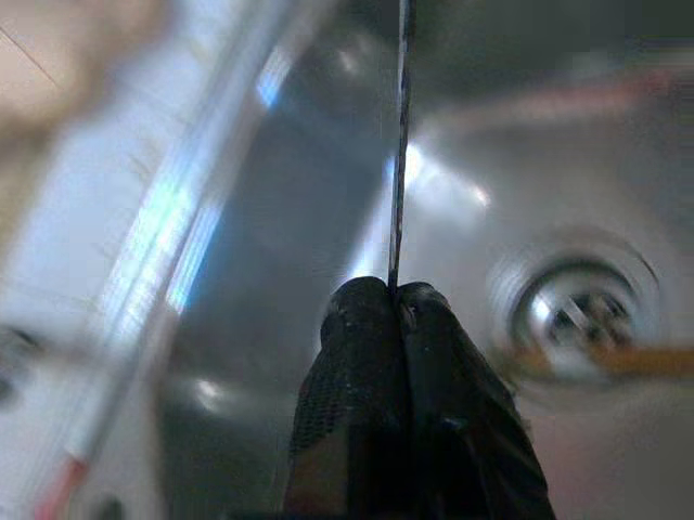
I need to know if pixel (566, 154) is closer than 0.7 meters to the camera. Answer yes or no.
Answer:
Yes.
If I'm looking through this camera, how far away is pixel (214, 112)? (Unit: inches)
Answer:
14.6
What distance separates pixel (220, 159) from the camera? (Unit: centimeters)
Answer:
33.5
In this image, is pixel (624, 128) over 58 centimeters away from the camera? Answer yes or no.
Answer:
No.
